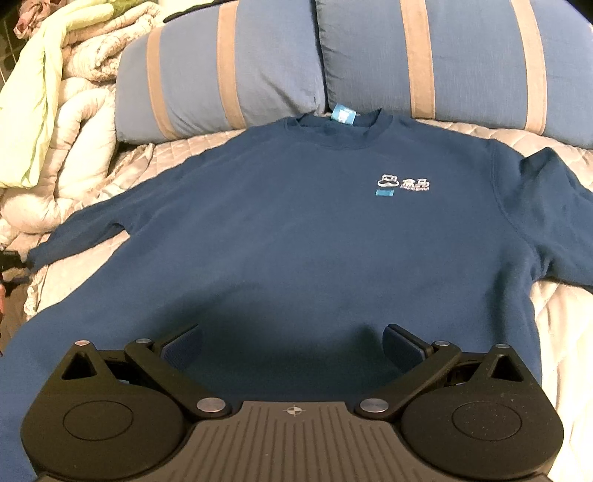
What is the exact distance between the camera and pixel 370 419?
0.053 m

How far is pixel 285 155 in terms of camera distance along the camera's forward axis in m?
0.378

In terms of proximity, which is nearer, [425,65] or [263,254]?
[263,254]

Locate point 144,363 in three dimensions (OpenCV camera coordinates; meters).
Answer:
(-0.045, 0.032, 0.071)

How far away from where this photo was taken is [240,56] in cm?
43.6

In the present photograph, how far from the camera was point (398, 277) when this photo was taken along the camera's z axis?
19.8 centimetres

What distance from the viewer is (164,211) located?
0.328 m

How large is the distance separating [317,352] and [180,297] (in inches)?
5.43

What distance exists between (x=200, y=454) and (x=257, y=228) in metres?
0.252

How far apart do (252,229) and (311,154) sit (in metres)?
0.164

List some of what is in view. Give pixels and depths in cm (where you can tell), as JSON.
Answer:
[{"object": "quilted bedspread", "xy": [562, 333]}, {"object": "sweatshirt", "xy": [296, 230], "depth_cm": 26.8}]

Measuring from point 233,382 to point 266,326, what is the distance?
48mm

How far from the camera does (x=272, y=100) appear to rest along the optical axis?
475 millimetres

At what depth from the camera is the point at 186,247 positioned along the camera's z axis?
283 mm

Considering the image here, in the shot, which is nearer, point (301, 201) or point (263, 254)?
point (263, 254)

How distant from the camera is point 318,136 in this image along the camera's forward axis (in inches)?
15.90

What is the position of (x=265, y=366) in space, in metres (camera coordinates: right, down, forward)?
(-0.019, 0.070, 0.173)

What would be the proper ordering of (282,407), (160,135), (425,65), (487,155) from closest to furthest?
(282,407) → (487,155) → (425,65) → (160,135)
